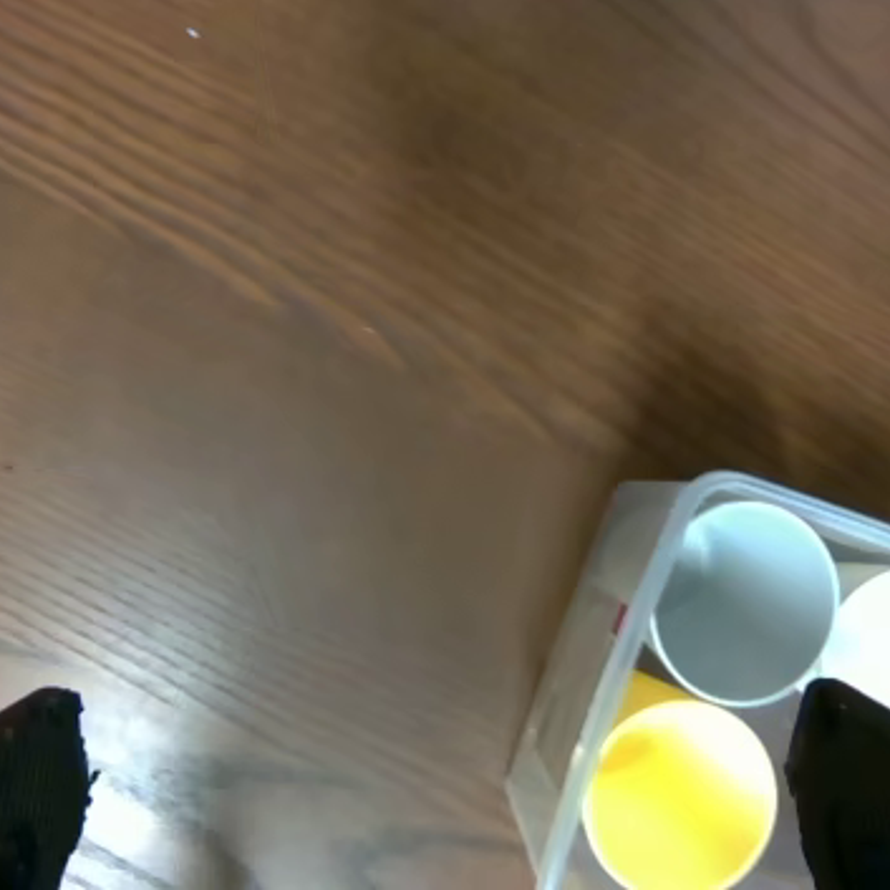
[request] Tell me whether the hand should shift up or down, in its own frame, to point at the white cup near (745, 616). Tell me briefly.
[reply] The gripper should go down.
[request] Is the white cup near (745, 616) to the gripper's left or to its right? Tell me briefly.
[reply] Right, I think.
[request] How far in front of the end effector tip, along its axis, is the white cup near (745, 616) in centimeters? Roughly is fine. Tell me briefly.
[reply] Around 22 centimetres to go.
